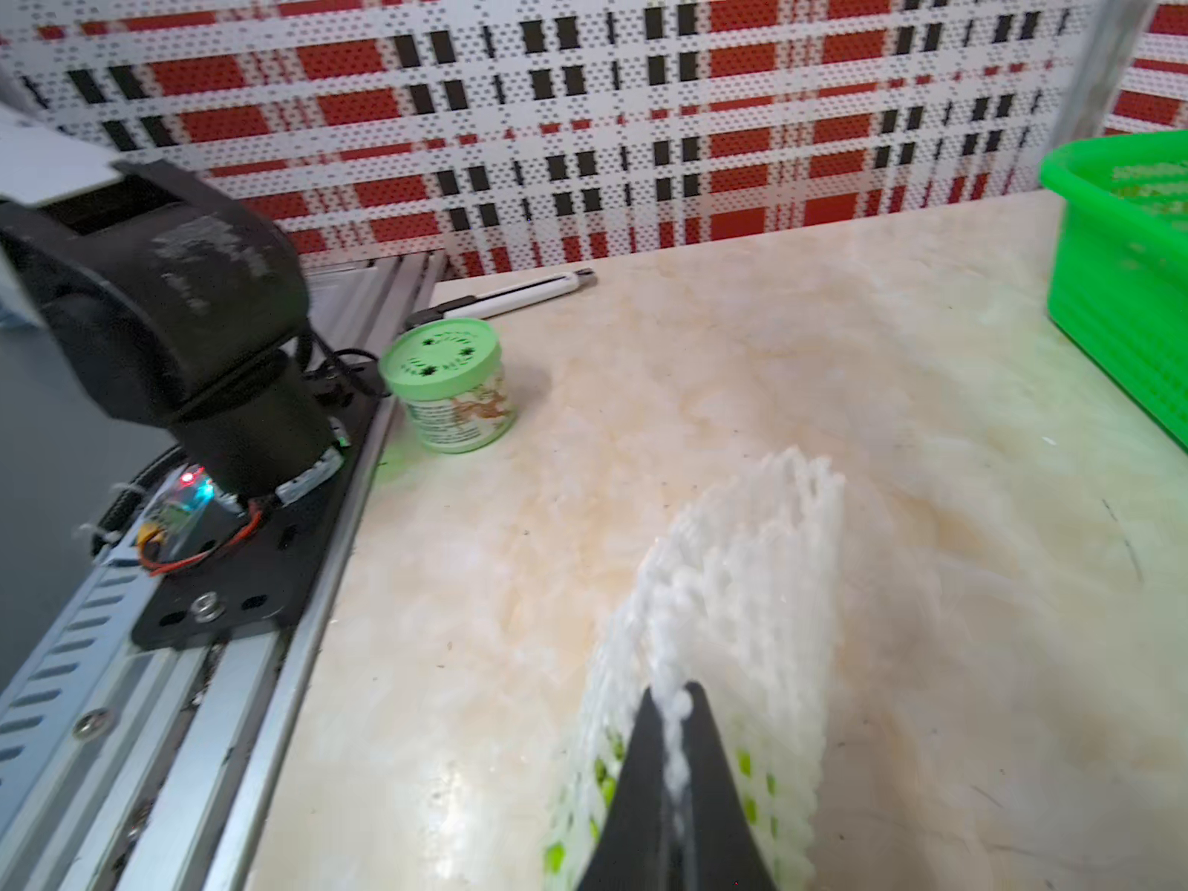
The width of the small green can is 59 mm.
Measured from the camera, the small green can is 282 mm away.
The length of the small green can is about 82 mm.
